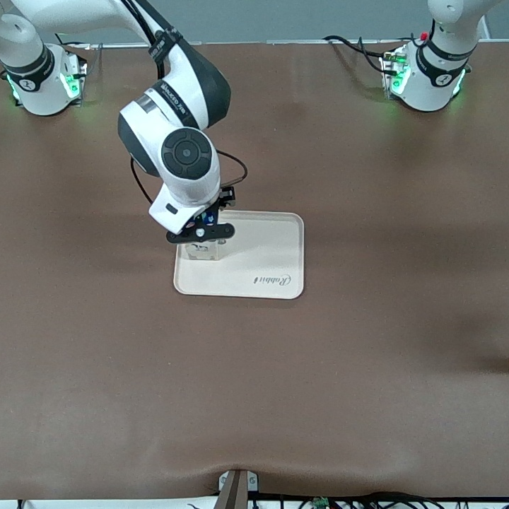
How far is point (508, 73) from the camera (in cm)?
131.2
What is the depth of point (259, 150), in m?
1.228
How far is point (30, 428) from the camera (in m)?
1.001
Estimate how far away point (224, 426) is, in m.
0.995
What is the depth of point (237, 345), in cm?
105.5
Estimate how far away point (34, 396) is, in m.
1.024
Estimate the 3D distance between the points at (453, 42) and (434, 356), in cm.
70.6
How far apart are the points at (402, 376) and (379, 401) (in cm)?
7.6
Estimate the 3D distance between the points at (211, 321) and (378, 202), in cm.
51.5
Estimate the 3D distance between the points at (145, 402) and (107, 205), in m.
0.498
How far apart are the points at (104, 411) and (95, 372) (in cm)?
8.5
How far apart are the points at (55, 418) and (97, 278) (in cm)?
32.3
